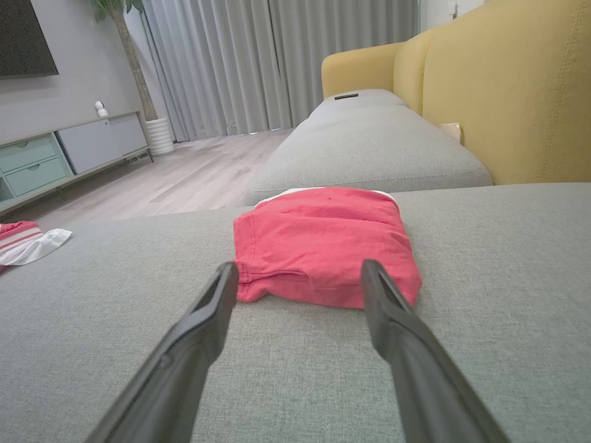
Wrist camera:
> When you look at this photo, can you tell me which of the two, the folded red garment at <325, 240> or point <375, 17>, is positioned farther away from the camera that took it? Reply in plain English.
Point <375, 17> is further away.
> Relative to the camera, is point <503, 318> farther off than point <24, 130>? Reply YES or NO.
NO.
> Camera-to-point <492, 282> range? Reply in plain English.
It's roughly 0.24m from the lens.
